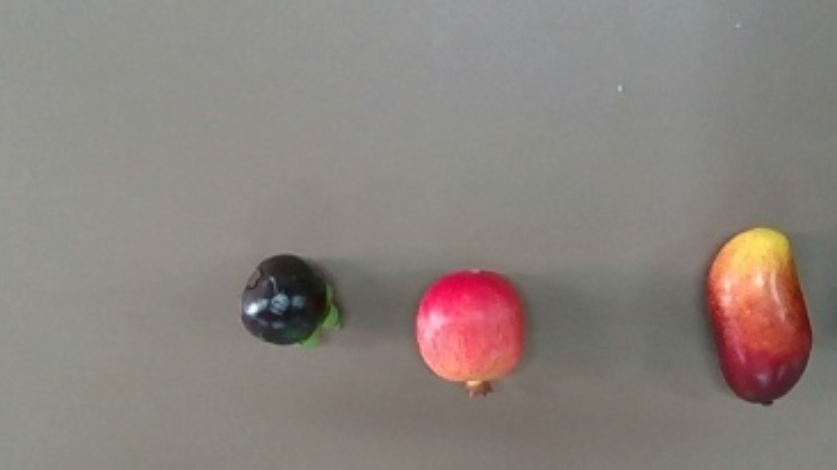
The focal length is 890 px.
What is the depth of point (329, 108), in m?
0.621
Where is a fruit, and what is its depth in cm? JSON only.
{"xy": [756, 300], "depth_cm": 58.5}
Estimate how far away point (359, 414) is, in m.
0.667
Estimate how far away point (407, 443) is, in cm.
67.0
